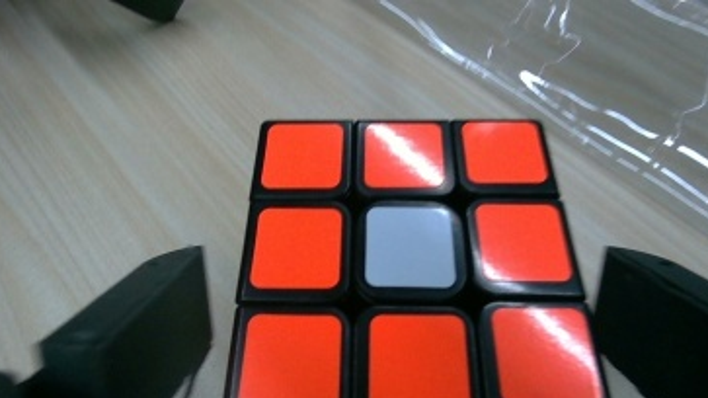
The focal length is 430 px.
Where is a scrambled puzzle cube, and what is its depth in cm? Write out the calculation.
Position in the image: (412, 332)
Endpoints: (240, 279), (580, 279)
Apparent span = 580 - 240 = 340 px
Physical span ≈ 5.1 cm
Distance from the camera = focal length · physical span / apparent span = 430 · 5.1 / 340 = 6.5 cm
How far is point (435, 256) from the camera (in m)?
0.06
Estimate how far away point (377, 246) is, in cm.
6.3
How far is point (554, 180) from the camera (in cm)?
6.7
